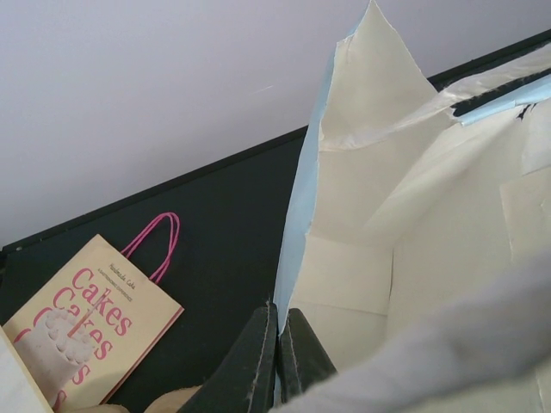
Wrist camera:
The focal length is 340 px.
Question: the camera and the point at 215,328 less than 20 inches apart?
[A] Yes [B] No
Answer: [A] Yes

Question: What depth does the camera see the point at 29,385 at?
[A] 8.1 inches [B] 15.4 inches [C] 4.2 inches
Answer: [B] 15.4 inches

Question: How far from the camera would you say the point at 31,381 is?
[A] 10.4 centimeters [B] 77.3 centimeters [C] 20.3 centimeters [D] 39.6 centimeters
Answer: [D] 39.6 centimeters

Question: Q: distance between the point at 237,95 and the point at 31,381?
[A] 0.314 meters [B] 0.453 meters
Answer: [B] 0.453 meters

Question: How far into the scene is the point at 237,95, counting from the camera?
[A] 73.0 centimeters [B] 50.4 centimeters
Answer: [B] 50.4 centimeters

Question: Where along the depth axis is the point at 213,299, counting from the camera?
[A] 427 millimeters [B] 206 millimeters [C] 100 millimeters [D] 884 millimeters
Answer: [A] 427 millimeters

